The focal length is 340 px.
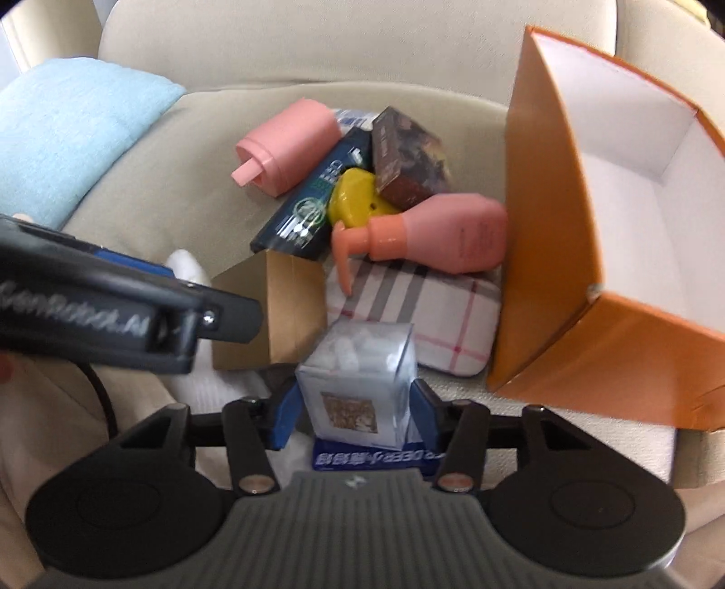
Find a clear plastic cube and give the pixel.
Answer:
(358, 385)

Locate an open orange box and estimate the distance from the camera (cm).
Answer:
(589, 254), 8.3 cm

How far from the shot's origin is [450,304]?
0.186m

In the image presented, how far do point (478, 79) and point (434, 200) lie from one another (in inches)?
12.28

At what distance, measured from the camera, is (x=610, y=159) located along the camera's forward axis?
0.884 ft

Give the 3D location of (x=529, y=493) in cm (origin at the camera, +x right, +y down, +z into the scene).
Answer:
(3.1, 3.5, 5.1)

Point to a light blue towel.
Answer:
(68, 132)

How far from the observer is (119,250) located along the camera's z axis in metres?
0.245

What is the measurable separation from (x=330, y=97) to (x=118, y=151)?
28.3 centimetres

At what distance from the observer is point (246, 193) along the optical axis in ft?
0.862

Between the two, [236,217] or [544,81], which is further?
[236,217]

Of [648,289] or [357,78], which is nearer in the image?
[648,289]

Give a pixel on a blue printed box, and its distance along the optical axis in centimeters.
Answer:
(376, 458), 13.8 centimeters

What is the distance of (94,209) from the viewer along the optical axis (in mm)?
282

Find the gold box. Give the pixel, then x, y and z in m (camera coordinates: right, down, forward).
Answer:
(272,313), at (-0.044, 0.003, 0.157)

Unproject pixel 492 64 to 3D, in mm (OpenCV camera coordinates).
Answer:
(166, -316, 336)

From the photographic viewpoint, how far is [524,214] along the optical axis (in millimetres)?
171

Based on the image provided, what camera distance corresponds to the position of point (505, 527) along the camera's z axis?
4.4cm

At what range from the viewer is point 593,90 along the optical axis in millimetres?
220

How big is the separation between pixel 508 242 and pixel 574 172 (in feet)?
0.343

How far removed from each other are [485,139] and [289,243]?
22.3 centimetres

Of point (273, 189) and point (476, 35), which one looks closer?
point (273, 189)
